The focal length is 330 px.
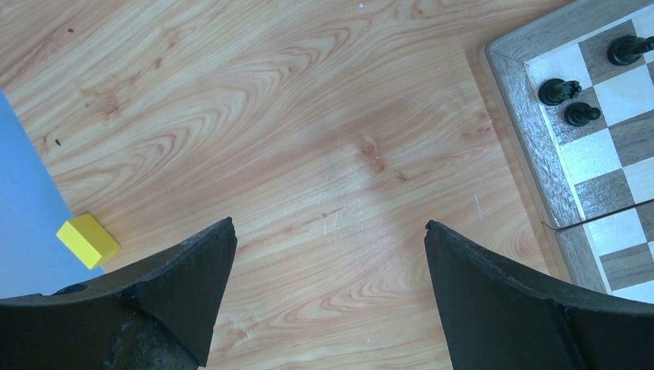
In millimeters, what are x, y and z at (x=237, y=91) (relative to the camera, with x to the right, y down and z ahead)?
(-83, -85, 291)

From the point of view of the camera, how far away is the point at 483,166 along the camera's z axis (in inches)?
10.46

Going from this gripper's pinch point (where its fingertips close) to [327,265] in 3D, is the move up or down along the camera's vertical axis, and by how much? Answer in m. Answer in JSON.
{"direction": "down", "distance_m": 0.055}

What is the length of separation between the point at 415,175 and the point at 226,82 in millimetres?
182

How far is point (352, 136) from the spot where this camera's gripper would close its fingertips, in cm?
14.6

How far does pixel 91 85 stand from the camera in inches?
12.48

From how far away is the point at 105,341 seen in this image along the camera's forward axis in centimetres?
6.3

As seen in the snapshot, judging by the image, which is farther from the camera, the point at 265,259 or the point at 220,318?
the point at 220,318

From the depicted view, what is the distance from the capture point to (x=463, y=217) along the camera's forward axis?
277 mm

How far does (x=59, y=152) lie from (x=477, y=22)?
40.9cm

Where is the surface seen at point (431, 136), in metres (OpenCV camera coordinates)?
(0.079, -0.042, 0.268)

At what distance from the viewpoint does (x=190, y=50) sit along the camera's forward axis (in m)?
0.29

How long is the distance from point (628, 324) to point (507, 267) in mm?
46

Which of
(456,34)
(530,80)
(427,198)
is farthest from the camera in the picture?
(427,198)

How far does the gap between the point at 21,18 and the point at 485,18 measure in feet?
1.36

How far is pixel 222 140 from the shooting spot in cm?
30.3

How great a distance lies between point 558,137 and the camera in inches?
8.97

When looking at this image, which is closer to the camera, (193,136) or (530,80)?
(530,80)

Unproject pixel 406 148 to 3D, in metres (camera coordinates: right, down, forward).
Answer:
(0.060, -0.033, 0.274)

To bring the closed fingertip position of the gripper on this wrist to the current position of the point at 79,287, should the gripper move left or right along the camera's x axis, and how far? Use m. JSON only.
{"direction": "left", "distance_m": 0.057}

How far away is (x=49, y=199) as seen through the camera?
360mm

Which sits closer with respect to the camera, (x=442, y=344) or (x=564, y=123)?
(x=564, y=123)

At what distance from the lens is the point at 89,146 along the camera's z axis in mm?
332

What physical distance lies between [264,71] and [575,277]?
0.29m

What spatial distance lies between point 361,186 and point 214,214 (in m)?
0.15

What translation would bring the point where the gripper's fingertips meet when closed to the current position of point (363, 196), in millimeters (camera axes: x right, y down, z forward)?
(28, -10, 141)

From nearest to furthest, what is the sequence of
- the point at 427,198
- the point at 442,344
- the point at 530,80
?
the point at 530,80 → the point at 427,198 → the point at 442,344
